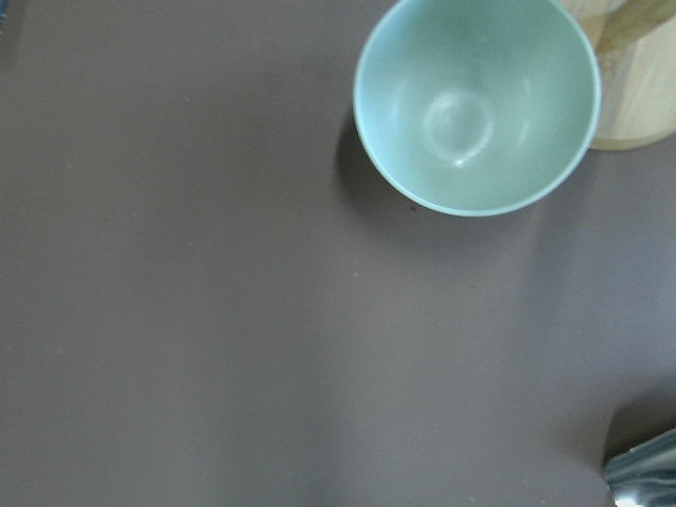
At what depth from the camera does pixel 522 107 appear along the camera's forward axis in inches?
12.04

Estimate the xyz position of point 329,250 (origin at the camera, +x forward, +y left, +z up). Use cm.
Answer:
(33.0, 0.7, 0.1)

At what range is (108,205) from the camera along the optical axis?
33.1 cm

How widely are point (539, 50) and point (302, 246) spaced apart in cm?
18.8

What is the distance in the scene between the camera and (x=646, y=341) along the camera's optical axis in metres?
0.327

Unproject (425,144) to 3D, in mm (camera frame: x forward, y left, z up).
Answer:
(316, -55, 70)

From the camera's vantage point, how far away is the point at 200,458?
0.335m

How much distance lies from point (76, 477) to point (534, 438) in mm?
315

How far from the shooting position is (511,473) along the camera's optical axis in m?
0.331

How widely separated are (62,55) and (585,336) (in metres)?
0.400

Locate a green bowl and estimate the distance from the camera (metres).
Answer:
[475,105], 0.315 metres

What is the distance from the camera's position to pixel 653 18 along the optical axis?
258mm

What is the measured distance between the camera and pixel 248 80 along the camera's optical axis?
1.075 feet

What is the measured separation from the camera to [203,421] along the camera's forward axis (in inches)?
13.15

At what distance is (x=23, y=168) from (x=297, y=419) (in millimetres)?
253
